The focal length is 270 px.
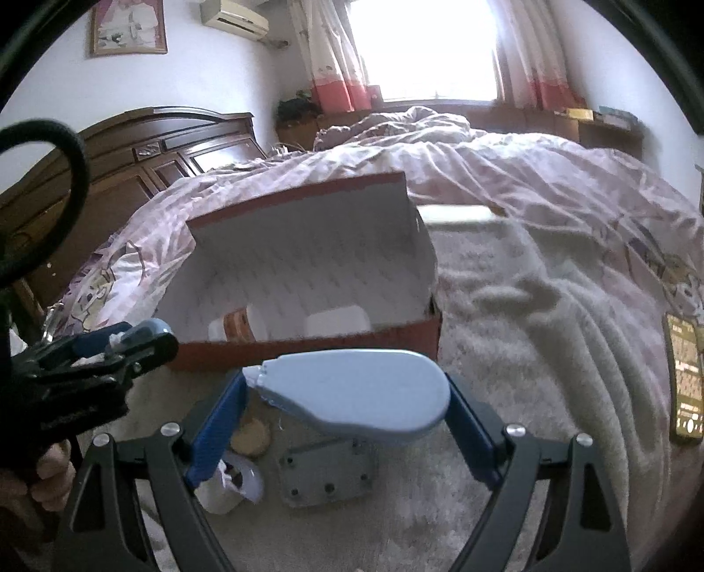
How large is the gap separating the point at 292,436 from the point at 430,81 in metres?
3.06

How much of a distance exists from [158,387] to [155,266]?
40.6cm

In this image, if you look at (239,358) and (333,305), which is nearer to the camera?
(239,358)

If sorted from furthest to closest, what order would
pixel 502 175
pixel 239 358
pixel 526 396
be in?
pixel 502 175 → pixel 239 358 → pixel 526 396

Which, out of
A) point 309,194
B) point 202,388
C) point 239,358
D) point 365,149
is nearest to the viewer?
point 239,358

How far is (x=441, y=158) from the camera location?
0.47 meters

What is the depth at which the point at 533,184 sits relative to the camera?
1.124ft

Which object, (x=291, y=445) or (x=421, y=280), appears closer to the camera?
(x=291, y=445)

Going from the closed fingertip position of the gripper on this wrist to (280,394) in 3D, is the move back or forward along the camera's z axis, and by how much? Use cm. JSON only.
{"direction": "back", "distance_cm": 3.3}

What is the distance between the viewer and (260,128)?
71.85 inches

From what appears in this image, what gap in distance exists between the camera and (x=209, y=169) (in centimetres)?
124.0

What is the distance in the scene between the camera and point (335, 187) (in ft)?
0.85

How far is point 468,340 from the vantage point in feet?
0.64

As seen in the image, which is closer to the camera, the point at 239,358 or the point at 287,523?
the point at 287,523

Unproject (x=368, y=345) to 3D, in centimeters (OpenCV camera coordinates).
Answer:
(1.9, 2.9, 17.2)

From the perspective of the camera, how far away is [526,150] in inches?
17.34

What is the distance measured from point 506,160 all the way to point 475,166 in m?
0.07

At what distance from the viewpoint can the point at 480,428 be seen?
72mm

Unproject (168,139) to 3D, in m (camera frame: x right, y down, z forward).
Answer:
(-0.900, -0.846, 1.011)

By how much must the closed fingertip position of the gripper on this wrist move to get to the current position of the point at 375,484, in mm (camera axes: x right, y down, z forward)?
(21, 78, 10)

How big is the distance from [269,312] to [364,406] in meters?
0.20

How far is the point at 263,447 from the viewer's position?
0.538 ft

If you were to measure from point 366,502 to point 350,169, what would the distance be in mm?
539

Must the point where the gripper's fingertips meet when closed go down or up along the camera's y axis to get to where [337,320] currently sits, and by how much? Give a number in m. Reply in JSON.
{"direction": "up", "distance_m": 0.020}

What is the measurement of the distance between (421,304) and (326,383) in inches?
6.07

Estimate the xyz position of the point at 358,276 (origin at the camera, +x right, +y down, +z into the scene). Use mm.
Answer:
(19, -25, 277)

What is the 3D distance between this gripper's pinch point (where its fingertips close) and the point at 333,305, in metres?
0.13
